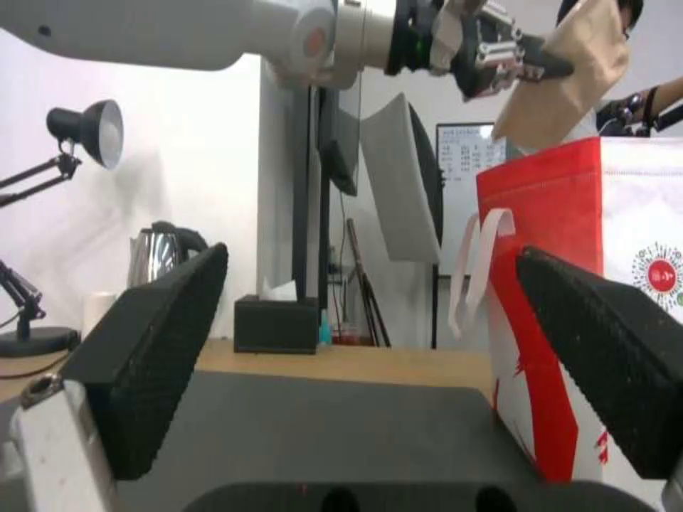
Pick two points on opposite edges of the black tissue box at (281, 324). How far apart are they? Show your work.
Real size ≈ 20.0 cm
Edges: (234, 323), (317, 325)
Apparent size = √((317 - 234)² + (325 - 323)²) = 83 px
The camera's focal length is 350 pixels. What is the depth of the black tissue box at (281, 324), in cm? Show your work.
Distance = focal length · real size / apparent size = 350 · 20.0 / 83 = 84.3 cm
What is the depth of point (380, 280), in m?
3.25
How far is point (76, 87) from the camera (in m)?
1.01
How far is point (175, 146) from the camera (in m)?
0.98
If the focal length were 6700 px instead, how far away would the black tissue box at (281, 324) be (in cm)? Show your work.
Distance = focal length · real size / apparent size = 6700 · 20.0 / 83 = 1614.5 cm
